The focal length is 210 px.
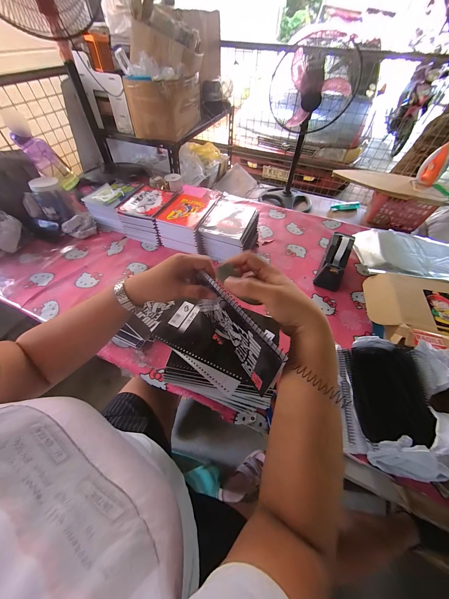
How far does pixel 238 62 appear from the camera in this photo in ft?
4.529

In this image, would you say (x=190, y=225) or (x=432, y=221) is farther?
(x=432, y=221)

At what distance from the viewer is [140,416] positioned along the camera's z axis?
20.02 inches

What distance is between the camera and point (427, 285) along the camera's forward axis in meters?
0.626

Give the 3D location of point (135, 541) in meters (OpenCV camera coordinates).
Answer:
(-0.073, 0.198, 0.175)

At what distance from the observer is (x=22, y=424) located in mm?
216

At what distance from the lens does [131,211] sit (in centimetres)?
79.4

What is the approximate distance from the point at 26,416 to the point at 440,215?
2102 mm

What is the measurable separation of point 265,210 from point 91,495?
1.034 metres

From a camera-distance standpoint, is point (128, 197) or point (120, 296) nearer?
point (120, 296)

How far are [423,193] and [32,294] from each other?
2012 mm

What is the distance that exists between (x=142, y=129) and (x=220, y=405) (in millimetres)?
1257

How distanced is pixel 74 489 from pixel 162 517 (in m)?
0.090

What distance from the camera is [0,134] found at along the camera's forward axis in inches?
32.70

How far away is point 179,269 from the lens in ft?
1.031

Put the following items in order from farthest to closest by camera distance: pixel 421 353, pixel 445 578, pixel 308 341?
1. pixel 445 578
2. pixel 421 353
3. pixel 308 341

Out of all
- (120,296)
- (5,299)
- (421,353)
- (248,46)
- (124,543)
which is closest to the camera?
(124,543)

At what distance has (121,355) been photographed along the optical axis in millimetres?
569

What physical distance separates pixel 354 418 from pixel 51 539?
1.712ft

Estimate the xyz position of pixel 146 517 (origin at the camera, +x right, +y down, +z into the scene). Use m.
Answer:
(-0.073, 0.206, 0.202)

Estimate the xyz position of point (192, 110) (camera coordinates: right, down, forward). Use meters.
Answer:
(-0.166, -0.987, 1.114)

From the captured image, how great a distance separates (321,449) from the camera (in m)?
0.212
